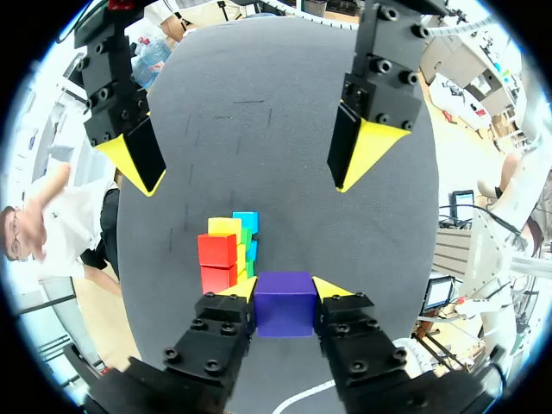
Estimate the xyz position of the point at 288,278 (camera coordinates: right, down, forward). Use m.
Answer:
(0.003, 0.041, 0.107)

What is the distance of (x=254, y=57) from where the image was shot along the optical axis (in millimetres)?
290

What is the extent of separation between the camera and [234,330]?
0.06 meters

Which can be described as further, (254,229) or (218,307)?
(254,229)

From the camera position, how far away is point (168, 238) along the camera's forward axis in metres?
0.28

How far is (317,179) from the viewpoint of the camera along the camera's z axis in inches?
10.79

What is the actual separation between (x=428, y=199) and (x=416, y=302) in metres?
0.20

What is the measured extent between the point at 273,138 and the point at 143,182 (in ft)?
0.79

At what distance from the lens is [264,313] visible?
8.8cm

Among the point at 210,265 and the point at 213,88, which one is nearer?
the point at 210,265

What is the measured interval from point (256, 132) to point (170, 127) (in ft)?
0.63

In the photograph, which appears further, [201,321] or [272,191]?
[272,191]

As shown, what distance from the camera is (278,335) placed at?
0.293 feet

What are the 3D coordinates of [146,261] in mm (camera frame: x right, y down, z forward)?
(-281, 104, 280)

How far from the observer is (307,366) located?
259 mm

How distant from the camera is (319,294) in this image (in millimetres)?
86

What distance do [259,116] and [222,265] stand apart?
0.818ft

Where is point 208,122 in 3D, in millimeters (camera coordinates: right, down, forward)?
(-141, -164, 286)

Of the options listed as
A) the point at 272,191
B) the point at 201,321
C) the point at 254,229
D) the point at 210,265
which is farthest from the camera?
the point at 272,191

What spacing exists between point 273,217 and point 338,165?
0.655 feet

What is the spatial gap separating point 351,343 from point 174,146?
37.6 cm

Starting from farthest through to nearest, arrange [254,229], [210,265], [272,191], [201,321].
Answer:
[272,191], [254,229], [210,265], [201,321]

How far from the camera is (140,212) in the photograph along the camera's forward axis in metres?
0.28
